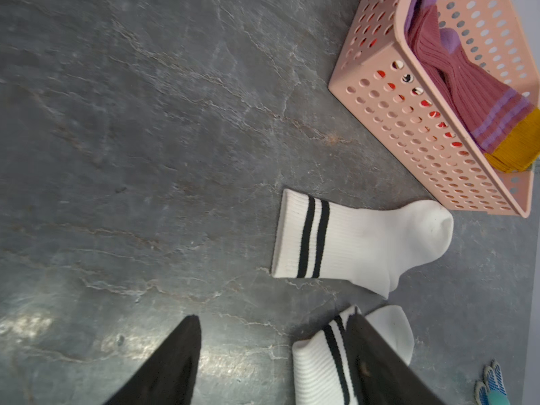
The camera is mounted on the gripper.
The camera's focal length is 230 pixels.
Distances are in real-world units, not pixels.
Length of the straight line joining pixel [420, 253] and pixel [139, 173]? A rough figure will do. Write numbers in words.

Thirty-four centimetres.

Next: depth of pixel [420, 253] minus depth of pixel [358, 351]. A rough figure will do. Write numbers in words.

Twenty-two centimetres.

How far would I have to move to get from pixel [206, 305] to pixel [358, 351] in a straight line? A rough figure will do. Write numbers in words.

Twelve centimetres.

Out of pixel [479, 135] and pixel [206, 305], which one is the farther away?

Pixel [479, 135].

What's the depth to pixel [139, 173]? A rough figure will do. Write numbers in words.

Fifteen centimetres.

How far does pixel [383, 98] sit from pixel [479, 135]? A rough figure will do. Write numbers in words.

Nineteen centimetres.

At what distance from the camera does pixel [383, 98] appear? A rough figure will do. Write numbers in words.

Twenty-one centimetres.

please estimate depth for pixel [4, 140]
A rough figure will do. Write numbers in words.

Twelve centimetres.

